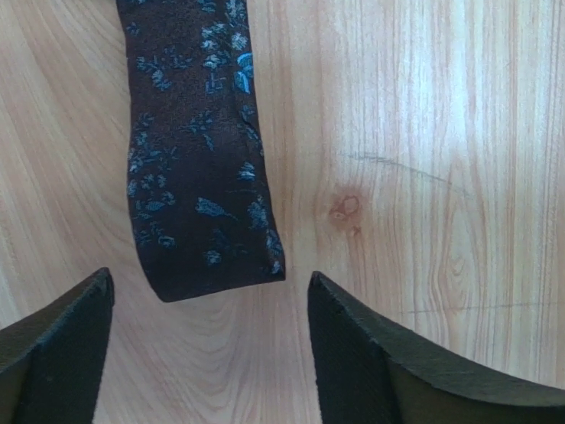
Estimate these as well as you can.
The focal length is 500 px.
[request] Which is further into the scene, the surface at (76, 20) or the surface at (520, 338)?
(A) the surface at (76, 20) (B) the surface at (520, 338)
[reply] B
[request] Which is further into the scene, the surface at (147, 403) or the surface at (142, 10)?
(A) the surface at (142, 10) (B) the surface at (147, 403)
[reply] B
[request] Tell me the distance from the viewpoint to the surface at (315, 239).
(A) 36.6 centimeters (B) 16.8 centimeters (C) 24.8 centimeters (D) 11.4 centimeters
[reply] B
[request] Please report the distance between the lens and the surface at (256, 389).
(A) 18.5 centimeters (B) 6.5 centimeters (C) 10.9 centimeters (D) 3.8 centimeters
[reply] A
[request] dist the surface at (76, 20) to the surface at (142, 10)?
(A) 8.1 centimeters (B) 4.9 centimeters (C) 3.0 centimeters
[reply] C
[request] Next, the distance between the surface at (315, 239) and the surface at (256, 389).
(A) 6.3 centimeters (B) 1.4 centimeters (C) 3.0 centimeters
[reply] A
